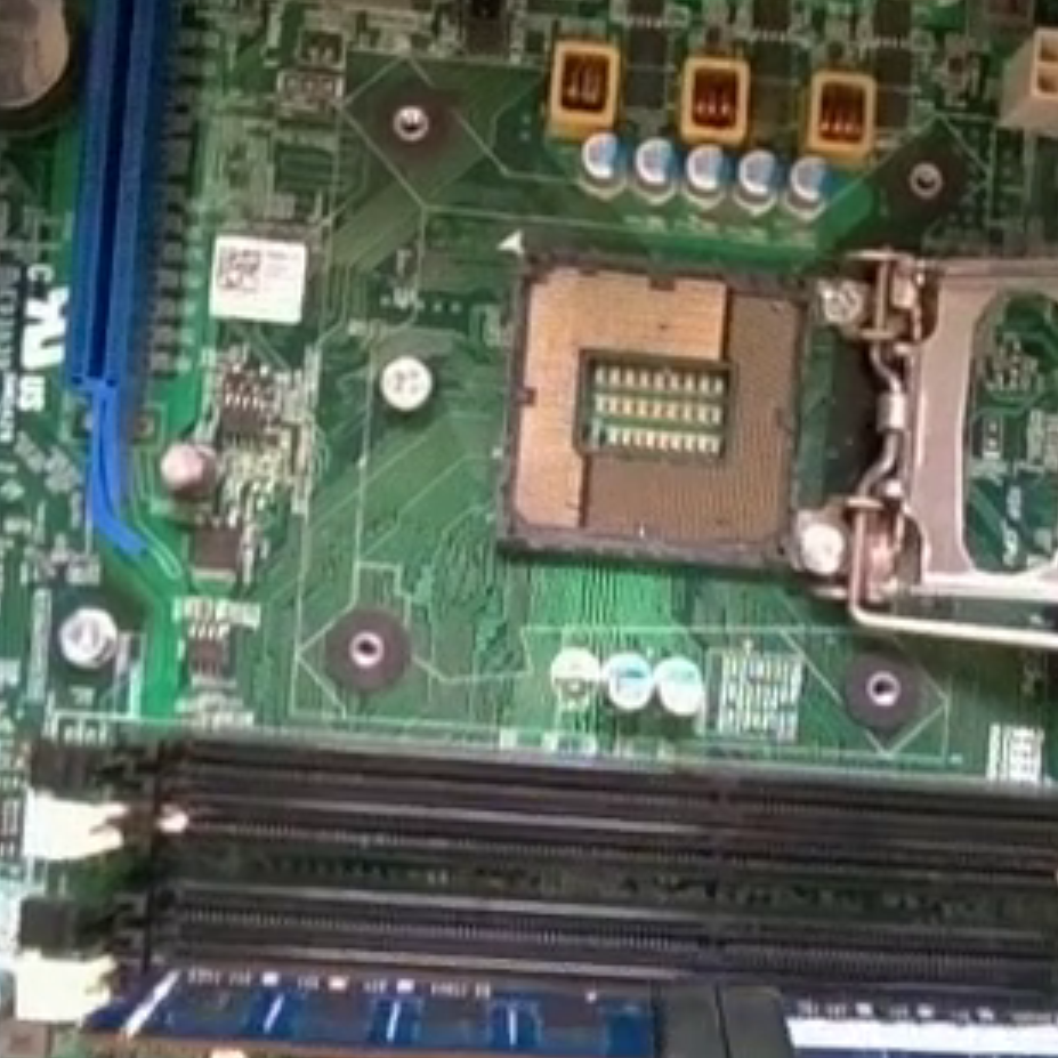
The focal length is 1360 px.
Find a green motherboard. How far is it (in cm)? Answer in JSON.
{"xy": [412, 515], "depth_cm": 19.3}
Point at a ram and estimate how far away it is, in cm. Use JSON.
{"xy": [385, 1028], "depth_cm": 16.8}
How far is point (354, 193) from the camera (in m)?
0.191
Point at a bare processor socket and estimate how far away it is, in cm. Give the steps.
Position in the image: (659, 409)
Opposite edges: (641, 555), (667, 278)
Apparent size = √((667 - 641)² + (555 - 278)²) = 278 px
True size ≈ 4.0 cm
Distance = focal length · true size / apparent size = 1360 · 4.0 / 278 = 19.6 cm
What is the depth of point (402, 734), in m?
0.193
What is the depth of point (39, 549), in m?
0.189
